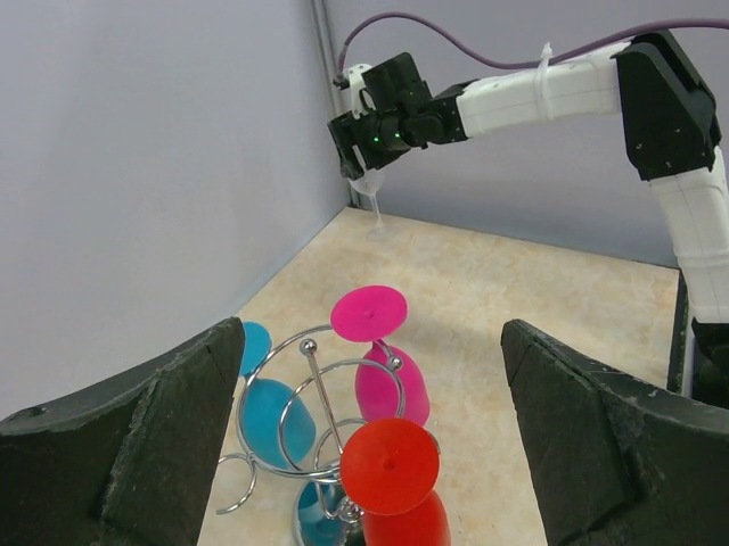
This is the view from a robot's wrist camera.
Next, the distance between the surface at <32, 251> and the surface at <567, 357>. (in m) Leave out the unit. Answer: 0.653
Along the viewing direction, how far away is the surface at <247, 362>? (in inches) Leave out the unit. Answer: 16.9
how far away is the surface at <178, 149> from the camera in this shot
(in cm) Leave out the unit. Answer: 69.2
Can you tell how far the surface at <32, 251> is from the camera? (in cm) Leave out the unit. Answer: 55.4
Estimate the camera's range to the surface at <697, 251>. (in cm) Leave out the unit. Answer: 46.7
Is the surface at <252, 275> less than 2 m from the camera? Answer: Yes.
